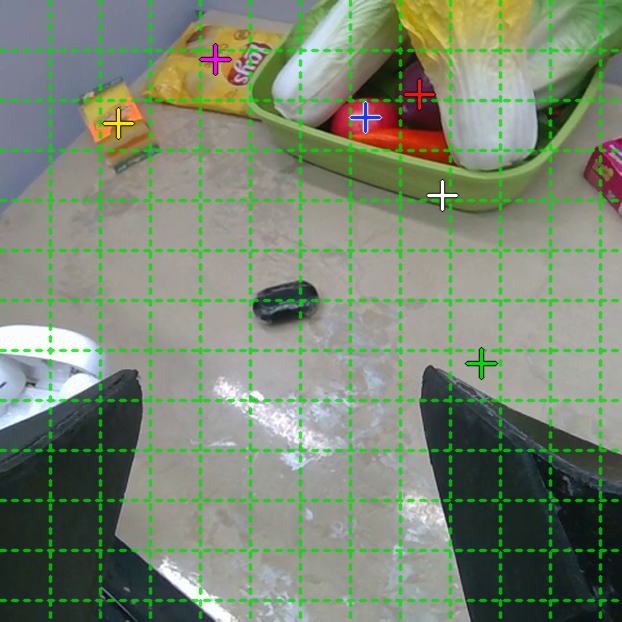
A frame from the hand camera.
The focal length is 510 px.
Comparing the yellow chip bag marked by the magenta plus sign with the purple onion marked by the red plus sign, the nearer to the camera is the purple onion.
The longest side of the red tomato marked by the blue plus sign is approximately 0.07 meters.
